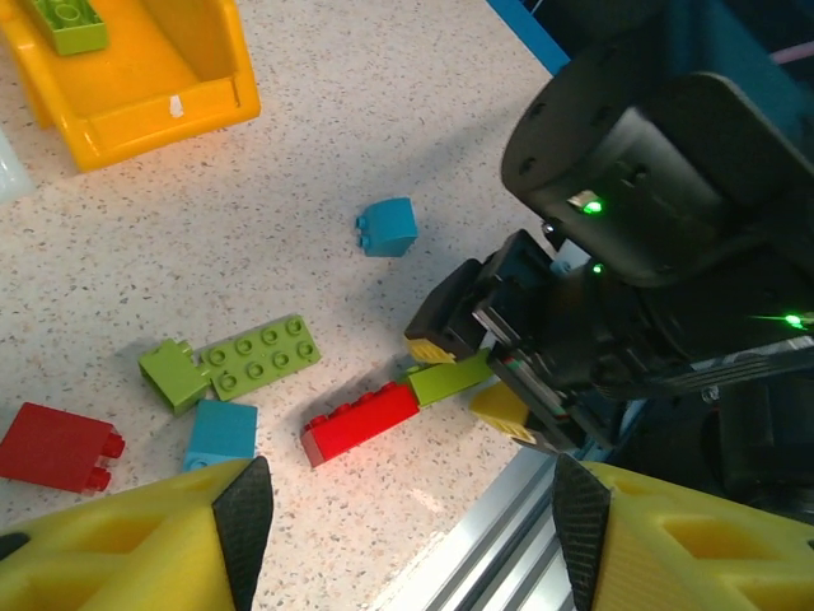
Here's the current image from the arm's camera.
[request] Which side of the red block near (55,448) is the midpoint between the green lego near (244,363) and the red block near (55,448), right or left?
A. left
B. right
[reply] B
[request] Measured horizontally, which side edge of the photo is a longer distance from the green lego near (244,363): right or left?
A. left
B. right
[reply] B
